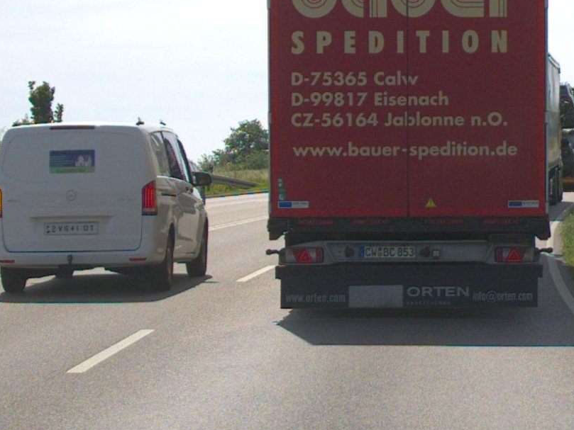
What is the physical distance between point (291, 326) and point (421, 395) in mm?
5966

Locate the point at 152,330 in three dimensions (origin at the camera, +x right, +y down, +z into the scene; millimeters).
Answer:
(-1153, 992, 21075)

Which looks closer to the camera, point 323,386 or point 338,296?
point 323,386

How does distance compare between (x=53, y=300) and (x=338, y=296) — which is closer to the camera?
(x=338, y=296)

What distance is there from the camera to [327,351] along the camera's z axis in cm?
1865

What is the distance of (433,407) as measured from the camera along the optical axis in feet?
47.7

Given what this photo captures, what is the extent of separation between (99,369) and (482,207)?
5482mm

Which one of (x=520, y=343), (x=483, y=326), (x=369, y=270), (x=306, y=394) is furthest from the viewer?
(x=369, y=270)

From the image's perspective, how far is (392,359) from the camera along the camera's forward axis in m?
18.0

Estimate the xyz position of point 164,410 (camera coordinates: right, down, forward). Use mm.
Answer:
(-723, 1152, 14468)

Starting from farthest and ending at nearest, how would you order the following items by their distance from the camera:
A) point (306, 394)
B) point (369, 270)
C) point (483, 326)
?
1. point (369, 270)
2. point (483, 326)
3. point (306, 394)

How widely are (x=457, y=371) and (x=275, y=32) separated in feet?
18.2

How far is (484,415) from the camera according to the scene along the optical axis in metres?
14.1

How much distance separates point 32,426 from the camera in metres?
13.6

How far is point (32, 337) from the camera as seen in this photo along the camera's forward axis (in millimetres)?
20182

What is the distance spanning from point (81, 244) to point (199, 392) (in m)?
9.59

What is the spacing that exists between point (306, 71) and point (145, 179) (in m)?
3.87

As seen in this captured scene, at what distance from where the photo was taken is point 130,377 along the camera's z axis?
16686 millimetres

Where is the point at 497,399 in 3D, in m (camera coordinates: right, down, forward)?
(1.30, 1.13, 15.03)

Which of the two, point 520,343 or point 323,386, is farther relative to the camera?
point 520,343

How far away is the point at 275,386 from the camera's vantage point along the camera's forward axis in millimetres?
15945

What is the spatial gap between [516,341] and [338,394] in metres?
4.66

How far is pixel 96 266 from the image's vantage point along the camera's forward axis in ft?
81.9
